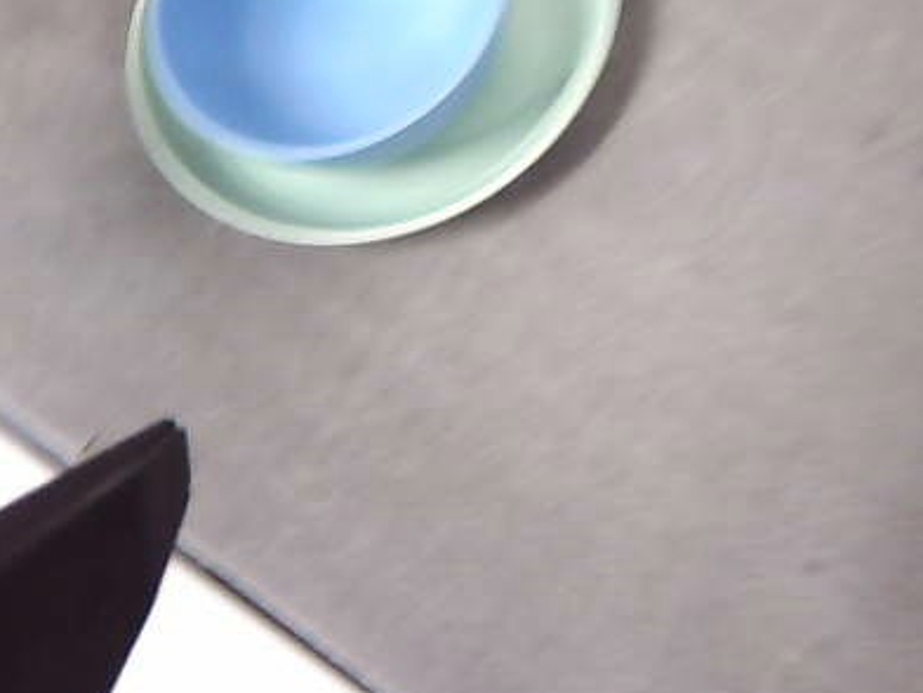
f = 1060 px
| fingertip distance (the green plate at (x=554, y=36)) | 321 mm. |
